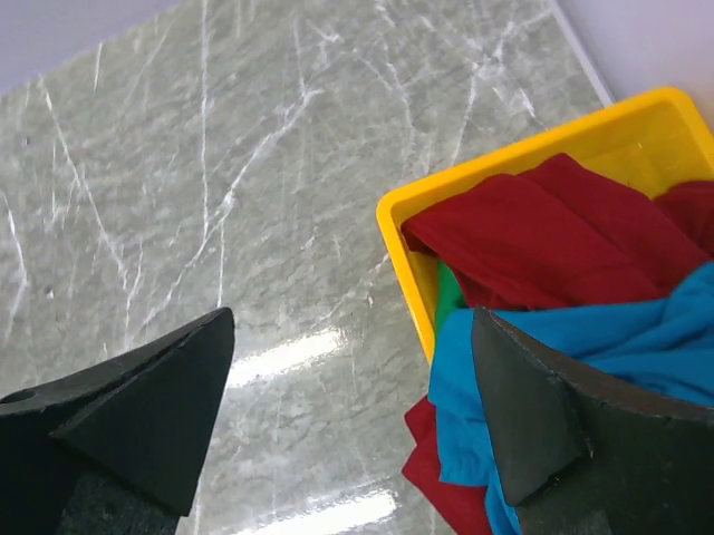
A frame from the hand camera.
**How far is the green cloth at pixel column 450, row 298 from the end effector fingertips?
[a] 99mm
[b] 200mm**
[b] 200mm

